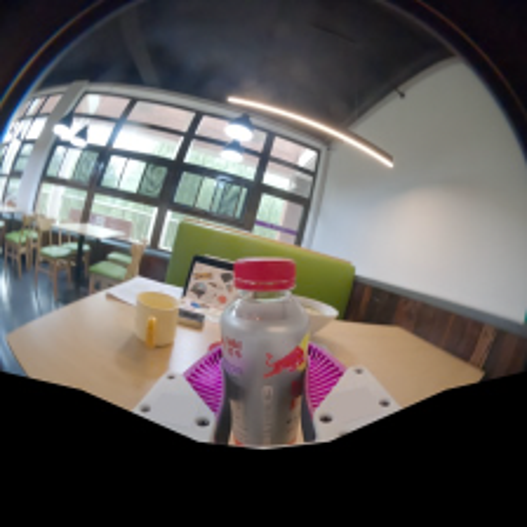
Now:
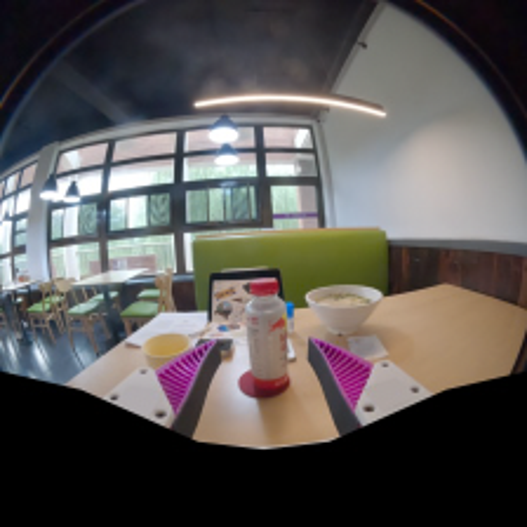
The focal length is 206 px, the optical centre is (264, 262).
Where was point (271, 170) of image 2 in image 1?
[267, 178]
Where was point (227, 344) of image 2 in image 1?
[199, 318]
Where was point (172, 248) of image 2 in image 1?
[152, 221]
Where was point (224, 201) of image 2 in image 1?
[215, 192]
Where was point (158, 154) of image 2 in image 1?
[169, 127]
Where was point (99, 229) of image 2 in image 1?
[92, 180]
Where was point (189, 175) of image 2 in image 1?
[190, 157]
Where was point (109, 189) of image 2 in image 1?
[114, 144]
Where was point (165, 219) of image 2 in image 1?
[154, 192]
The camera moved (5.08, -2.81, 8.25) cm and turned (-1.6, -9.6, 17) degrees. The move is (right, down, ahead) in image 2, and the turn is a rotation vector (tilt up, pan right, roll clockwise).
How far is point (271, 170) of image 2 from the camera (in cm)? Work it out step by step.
Same point in image 1: (267, 178)
Lens distortion: too large to triangulate
Estimated depth ≈ 292.0 cm
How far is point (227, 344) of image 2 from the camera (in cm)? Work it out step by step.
Same point in image 1: (199, 318)
Lens distortion: too large to triangulate
Estimated depth ≈ 43.5 cm
